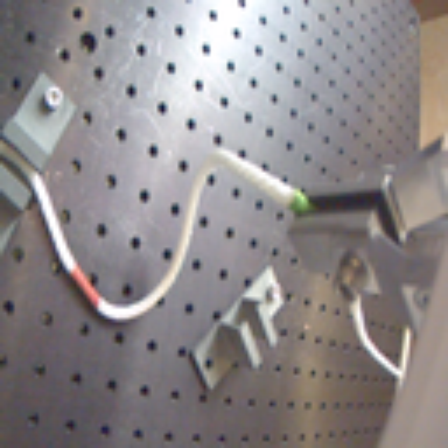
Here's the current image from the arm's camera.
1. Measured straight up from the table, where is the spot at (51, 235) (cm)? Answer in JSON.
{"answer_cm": 0.0}
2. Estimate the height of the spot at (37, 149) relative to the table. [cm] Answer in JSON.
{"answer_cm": 1.7}
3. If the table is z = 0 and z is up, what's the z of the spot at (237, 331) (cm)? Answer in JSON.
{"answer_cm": 2.4}
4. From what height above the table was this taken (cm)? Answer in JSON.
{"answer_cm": 23.0}
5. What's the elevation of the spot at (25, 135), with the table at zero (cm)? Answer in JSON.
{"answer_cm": 1.6}
